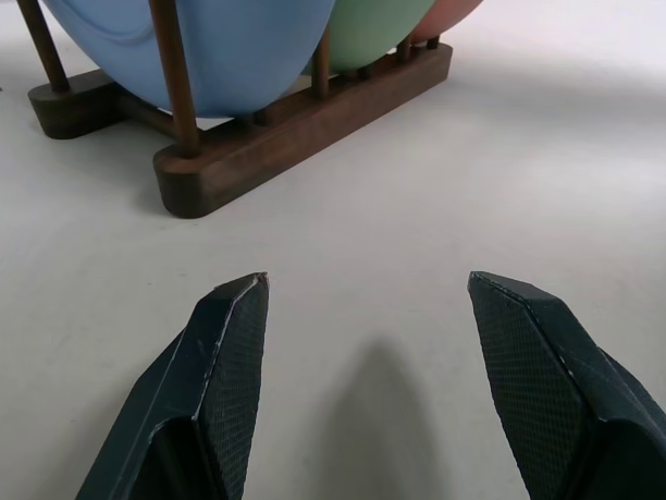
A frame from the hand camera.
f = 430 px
point (407,233) depth from viewpoint	7 in.
point (124,194) z-depth	7 in.
point (37,411) depth estimate	4 in.
point (83,255) distance from viewpoint	6 in.
depth reading for point (98,231)	6 in.
distance camera to point (183,49)	6 in.
d(point (124,194), point (645,398))	7 in.
